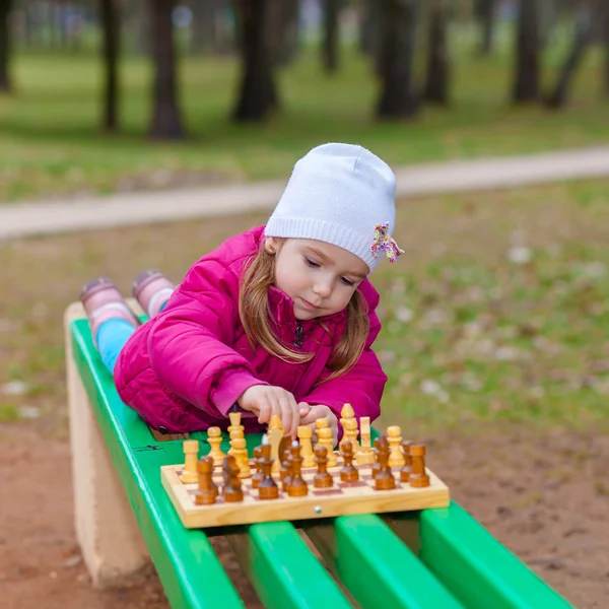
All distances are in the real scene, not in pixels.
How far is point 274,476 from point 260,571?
0.30 metres

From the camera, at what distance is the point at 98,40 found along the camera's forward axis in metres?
67.1

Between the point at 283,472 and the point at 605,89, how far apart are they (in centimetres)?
2475

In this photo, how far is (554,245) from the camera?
364 inches

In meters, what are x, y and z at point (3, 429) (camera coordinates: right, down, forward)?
(-1.45, 0.60, 5.43)

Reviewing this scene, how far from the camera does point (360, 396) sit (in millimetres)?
3178

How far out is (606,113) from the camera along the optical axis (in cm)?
2156

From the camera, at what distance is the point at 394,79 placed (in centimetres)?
2089

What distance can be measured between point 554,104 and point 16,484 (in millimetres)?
19068

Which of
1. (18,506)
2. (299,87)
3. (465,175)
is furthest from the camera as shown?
(299,87)

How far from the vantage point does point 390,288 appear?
26.1 ft

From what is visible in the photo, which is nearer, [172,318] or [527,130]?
[172,318]

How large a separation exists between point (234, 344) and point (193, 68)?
123ft

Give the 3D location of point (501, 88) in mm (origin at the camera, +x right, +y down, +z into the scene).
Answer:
(5016, -5480, 28656)

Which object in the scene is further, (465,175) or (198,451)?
(465,175)

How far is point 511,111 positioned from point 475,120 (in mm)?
1827

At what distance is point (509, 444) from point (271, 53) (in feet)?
57.7

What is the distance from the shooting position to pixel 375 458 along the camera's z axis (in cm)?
273

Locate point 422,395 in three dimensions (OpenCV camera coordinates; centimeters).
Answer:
(62, 47, 588)

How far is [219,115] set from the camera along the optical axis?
71.9 ft

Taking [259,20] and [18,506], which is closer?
[18,506]

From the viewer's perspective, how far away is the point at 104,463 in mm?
3820

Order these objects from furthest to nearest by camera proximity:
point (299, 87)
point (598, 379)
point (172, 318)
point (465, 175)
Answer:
point (299, 87) → point (465, 175) → point (598, 379) → point (172, 318)
